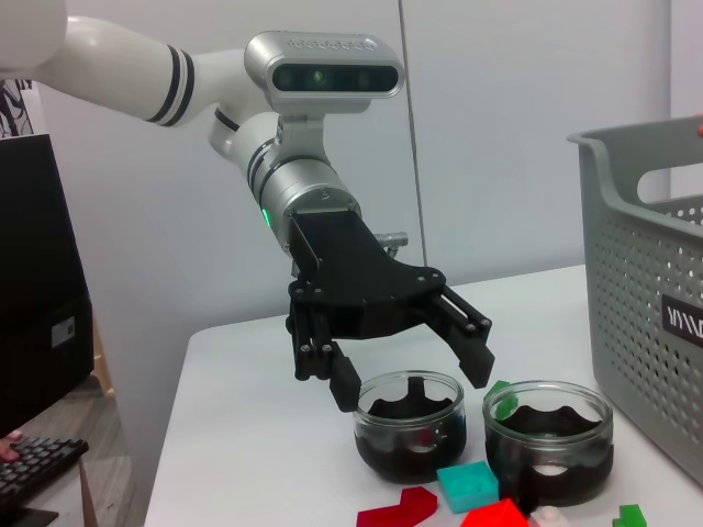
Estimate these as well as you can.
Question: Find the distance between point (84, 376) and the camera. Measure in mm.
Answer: 975 millimetres

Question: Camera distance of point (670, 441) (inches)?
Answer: 16.0 inches

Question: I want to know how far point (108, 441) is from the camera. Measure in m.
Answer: 2.020 metres

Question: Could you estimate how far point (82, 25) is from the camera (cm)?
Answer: 44.0 centimetres

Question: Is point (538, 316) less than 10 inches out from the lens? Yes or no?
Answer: no

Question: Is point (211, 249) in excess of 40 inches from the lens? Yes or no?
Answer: no

